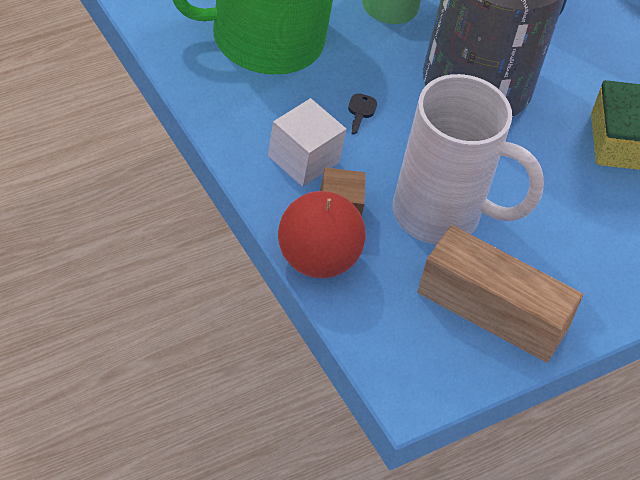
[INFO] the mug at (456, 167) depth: 1.15 metres
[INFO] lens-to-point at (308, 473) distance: 2.05 metres
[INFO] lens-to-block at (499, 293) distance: 1.14 metres
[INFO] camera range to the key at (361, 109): 1.28 metres
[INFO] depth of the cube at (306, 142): 1.21 metres
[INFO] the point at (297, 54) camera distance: 1.29 metres
